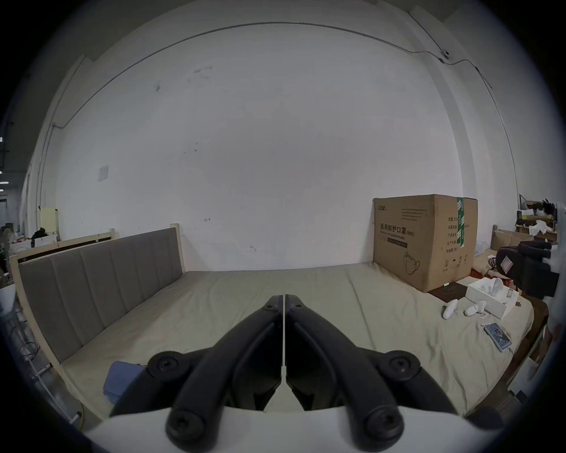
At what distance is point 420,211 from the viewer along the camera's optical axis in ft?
2.234

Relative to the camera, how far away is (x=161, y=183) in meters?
1.120

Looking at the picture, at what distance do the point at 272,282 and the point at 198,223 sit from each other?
0.701 metres

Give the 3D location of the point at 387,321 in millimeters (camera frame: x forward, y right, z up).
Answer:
(494, 397, -359)

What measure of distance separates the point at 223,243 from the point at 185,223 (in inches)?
13.63

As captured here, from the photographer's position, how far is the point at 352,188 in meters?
1.160

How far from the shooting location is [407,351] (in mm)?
321

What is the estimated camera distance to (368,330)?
47.1cm

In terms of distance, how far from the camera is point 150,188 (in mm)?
1120

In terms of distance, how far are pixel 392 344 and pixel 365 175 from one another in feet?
3.691

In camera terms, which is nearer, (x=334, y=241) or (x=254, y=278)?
(x=254, y=278)

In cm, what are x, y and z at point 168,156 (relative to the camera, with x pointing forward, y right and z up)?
(109.9, -94.5, 58.3)

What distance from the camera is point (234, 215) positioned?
1164 millimetres

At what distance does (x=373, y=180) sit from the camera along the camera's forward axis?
45.45 inches

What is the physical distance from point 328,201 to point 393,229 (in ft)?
1.616

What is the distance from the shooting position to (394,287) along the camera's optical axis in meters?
0.735

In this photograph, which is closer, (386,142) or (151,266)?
(151,266)

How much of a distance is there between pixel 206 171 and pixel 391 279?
1450mm

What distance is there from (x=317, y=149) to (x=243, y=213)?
2.343 ft

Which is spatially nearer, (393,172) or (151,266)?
(151,266)

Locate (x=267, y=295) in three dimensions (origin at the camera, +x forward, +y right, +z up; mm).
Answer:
(813, -79, -347)
